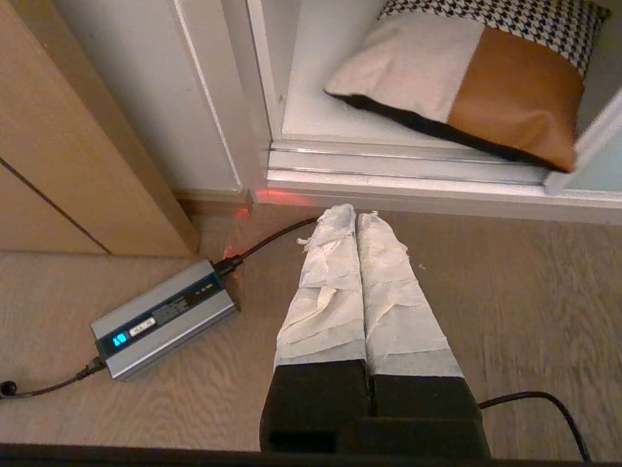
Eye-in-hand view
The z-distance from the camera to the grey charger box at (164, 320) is 0.659 meters.
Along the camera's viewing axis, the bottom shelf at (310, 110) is 0.811 meters out.
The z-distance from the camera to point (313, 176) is 0.753 meters.
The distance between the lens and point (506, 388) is 0.656 meters.
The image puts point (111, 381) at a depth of 0.671 meters.
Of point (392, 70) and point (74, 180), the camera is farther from point (392, 70).
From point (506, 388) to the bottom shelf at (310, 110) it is 0.591 meters.
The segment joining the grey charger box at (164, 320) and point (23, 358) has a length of 0.259 meters.
